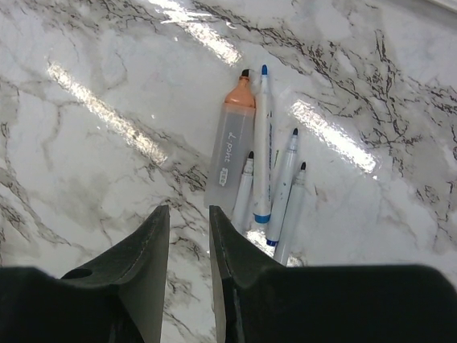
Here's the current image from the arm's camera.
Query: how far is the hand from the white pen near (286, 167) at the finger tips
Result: Around 0.105 m.
